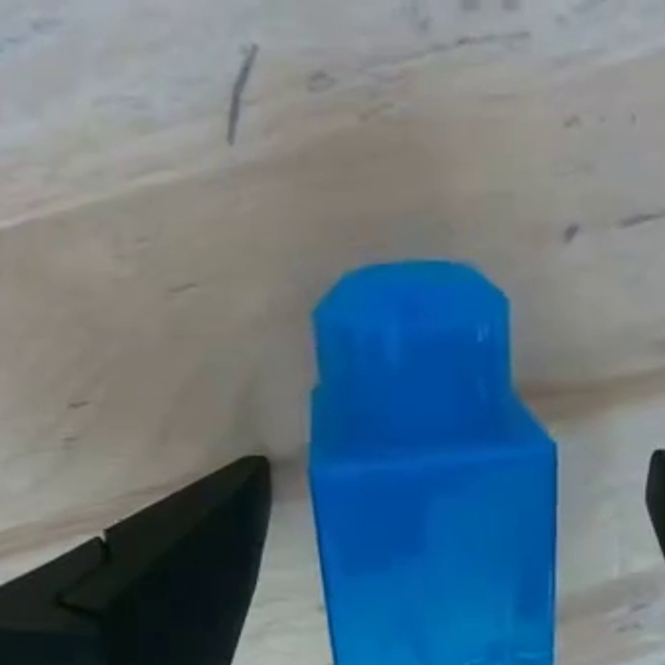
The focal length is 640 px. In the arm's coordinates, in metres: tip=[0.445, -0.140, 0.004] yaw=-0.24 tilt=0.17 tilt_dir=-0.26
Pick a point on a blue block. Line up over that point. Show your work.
Blue block: at (431, 494)
Spot straight below the gripper: (455, 473)
Gap right in the image ≈ -0.009 m
Gap up in the image ≈ 0.011 m, ignoring height (the point only appears below the landing spot because of the viewpoint)
Image right, in the arm's axes = (cos(yaw), sin(yaw)) = (cos(-0.24), sin(-0.24)) = (0.971, -0.238)
Image up, in the arm's axes = (-sin(yaw), cos(yaw)) = (0.238, 0.971)
Move = gap right × image right + gap up × image up = -0.009 × (0.971, -0.238) + 0.011 × (0.238, 0.971) = (-0.006, 0.013) m
Target = tip + move = (0.445, -0.140) + (-0.006, 0.013) = (0.439, -0.127) m
Distance to move = √((-0.006)² + 0.013²) = 0.014 m
Lined up before the move (within 0.02 m)? 0.014 < 0.02, so yes
